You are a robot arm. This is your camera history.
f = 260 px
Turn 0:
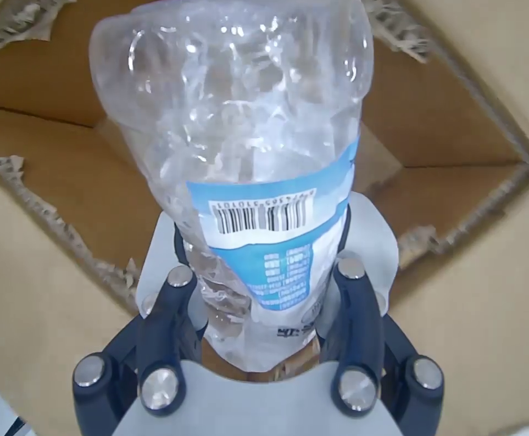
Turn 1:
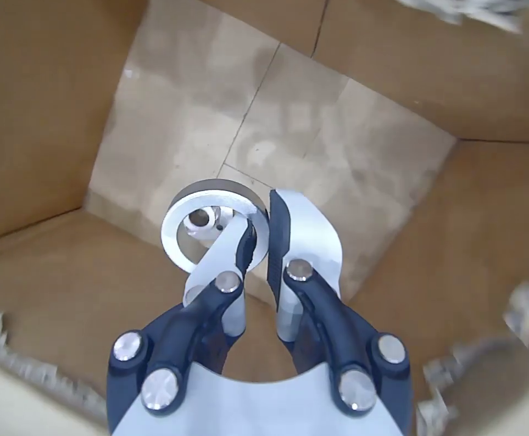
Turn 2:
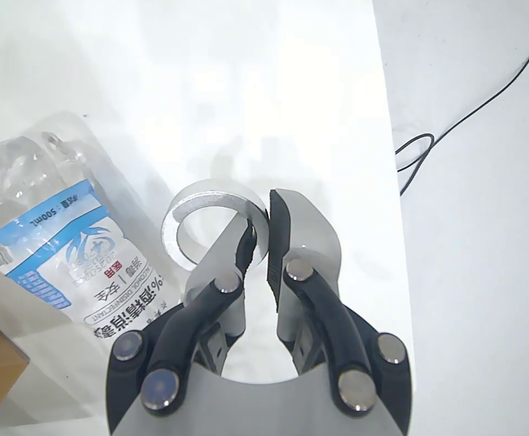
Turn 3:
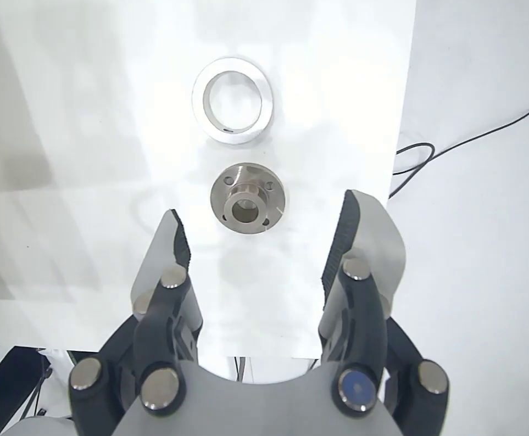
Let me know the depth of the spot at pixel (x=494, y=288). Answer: 90.8 centimeters.
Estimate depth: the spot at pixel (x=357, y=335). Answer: 7.0 centimeters.
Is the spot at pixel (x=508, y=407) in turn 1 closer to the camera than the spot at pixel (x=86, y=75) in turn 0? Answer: Yes.
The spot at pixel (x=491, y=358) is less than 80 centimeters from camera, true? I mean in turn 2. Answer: No.
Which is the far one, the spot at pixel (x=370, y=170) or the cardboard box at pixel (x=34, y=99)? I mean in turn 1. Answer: The spot at pixel (x=370, y=170).
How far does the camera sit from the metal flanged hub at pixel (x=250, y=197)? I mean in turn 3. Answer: 19.0 centimeters.
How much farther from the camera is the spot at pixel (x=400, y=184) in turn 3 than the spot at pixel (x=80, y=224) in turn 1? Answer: 50.8 centimeters.
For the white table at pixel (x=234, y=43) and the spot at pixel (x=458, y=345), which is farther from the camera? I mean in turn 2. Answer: The spot at pixel (x=458, y=345).
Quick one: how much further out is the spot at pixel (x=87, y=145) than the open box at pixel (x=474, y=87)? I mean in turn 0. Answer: 14.0 centimeters.
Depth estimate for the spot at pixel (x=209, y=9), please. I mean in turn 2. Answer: 12.3 centimeters.
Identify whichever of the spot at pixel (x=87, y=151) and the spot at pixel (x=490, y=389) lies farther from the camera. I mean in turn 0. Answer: The spot at pixel (x=87, y=151).
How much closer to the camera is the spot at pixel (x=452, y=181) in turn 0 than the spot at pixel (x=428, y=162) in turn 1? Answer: 3.7 centimeters.
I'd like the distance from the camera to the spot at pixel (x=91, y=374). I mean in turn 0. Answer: 7.2 centimeters.
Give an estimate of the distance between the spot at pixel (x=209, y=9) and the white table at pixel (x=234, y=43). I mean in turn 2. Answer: 2.0 centimeters.
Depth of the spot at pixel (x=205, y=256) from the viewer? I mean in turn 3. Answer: 24.5 centimeters.
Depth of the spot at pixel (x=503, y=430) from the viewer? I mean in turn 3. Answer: 129.8 centimeters.
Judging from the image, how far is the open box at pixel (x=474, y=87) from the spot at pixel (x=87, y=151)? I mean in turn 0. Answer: 31.9 centimeters.
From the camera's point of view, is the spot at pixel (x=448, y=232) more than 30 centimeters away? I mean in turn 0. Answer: No.
